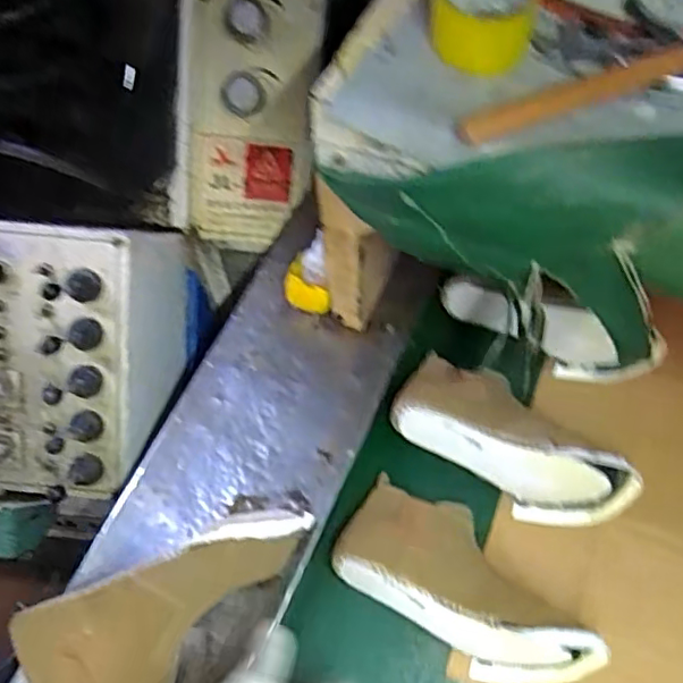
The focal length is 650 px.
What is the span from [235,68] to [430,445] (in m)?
0.619

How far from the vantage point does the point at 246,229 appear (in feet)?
3.380

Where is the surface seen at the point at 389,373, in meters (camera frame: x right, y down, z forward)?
(0.062, 0.041, 0.812)

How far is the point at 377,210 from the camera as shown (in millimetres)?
626

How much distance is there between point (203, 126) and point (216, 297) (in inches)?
11.88

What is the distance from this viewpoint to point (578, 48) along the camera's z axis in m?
0.591

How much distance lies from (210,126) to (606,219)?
2.227 feet

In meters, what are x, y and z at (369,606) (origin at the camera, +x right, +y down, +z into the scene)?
(0.032, 0.296, 0.709)

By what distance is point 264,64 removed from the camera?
0.992 metres

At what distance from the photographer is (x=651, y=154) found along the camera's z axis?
509 mm

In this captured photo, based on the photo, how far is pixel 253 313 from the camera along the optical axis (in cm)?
87.6

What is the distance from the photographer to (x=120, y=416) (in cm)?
86.9

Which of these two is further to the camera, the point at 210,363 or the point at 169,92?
the point at 169,92

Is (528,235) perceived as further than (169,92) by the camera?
No

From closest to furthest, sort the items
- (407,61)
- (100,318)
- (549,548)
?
(407,61) → (549,548) → (100,318)

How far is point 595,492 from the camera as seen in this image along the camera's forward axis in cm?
72.5

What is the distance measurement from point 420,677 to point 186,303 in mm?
639

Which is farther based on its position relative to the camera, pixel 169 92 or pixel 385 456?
pixel 169 92

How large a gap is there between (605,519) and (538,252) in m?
0.369

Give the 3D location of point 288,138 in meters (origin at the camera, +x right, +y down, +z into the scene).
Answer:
(-0.077, -0.304, 1.014)

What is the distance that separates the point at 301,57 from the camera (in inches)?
39.29

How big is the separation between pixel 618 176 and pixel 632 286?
0.301 feet

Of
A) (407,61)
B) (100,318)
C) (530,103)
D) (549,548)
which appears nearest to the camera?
(530,103)
